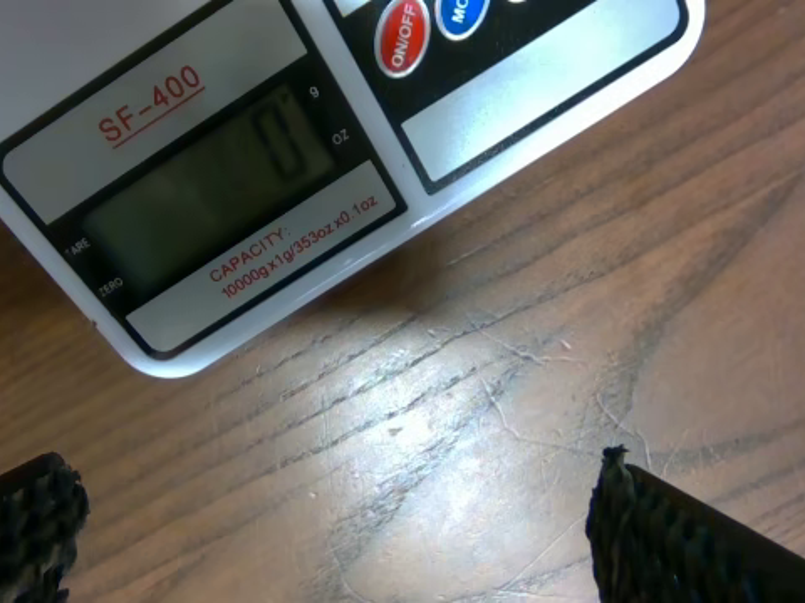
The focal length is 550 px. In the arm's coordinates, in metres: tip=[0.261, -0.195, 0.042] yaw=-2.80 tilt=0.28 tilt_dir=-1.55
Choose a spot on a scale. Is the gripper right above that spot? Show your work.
Scale: at (210, 148)
Going straight down, the gripper lands at: (320, 388)
Gap right in the picture: about -0.025 m
Gap up in the picture: about 0.061 m
Picture right, in the arm's axes = (cos(yaw), sin(yaw)) = (cos(-2.80), sin(-2.80)) = (-0.942, -0.335)
Picture up, in the arm's axes = (-sin(yaw), cos(yaw)) = (0.335, -0.942)
Move = gap right * picture right + gap up * picture up = -0.025 * (-0.942, -0.335) + 0.061 * (0.335, -0.942) = (0.044, -0.049) m
Goal = tip + move = (0.261, -0.195) + (0.044, -0.049) = (0.305, -0.244) m
Length of the move = sqrt(0.044^2 + (-0.049)^2) = 0.066 m
Lined up (within 0.02 m)? 0.066 >= 0.02, so no
